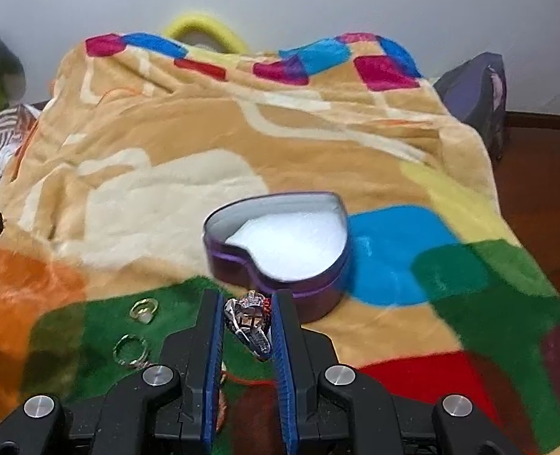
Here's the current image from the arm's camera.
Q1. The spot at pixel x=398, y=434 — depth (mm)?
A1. ~63mm

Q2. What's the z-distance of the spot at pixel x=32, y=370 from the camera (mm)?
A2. ~183mm

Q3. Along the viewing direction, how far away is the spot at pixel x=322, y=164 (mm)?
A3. ~366mm

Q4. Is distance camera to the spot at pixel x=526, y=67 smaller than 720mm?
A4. no

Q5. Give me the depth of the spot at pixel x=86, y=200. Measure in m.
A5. ~0.34m

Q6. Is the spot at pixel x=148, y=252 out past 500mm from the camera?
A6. no

